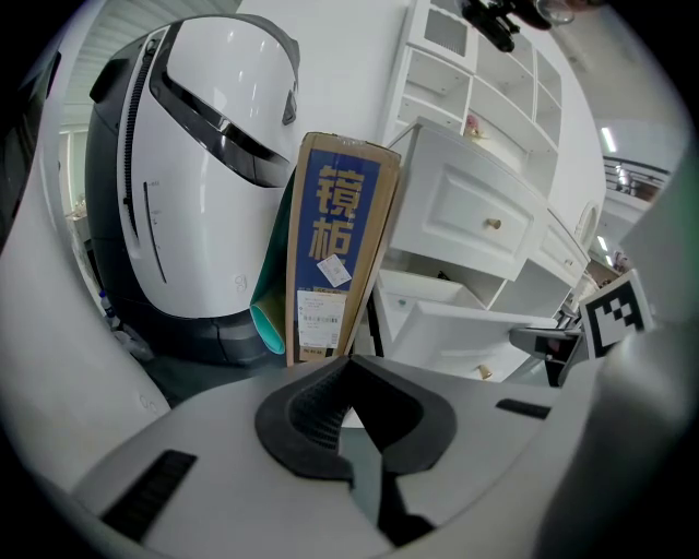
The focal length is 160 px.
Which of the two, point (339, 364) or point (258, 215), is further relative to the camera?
point (258, 215)

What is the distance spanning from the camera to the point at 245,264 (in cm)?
37.0

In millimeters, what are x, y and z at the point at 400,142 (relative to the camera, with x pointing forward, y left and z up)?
(268, -105, 270)

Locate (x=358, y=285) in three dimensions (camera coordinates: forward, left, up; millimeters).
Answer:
(322, -22, -16)

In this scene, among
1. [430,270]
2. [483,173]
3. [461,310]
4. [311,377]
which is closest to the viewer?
[311,377]

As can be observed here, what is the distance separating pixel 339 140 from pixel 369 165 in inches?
2.29

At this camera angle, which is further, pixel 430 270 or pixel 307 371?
pixel 430 270

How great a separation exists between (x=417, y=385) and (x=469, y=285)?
0.564 m

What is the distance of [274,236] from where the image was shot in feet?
0.949

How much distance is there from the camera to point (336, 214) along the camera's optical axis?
0.822ft

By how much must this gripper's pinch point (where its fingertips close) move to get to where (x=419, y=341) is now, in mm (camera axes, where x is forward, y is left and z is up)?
(63, -75, -20)

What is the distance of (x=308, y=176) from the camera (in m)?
0.218

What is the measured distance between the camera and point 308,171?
215mm

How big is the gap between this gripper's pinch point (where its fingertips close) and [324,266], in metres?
0.206

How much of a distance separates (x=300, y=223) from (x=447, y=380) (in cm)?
26.4

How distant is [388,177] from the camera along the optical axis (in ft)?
0.739

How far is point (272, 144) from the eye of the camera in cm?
32.5

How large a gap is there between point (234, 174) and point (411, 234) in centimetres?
36.8

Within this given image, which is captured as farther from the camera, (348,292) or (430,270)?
(430,270)

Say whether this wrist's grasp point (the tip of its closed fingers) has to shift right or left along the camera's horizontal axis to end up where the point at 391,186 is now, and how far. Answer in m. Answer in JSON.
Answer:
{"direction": "right", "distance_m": 0.060}

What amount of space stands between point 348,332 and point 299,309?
0.133 m

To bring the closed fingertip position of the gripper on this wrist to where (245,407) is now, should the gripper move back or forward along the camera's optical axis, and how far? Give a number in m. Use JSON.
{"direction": "back", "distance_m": 0.060}

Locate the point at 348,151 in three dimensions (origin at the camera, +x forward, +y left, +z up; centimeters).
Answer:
(20.4, -0.2, 18.2)

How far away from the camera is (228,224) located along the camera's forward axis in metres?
0.303

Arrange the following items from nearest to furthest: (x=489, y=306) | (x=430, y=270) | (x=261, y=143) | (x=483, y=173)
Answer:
(x=483, y=173)
(x=261, y=143)
(x=489, y=306)
(x=430, y=270)

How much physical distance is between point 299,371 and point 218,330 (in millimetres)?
473

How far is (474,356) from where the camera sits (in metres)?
0.193
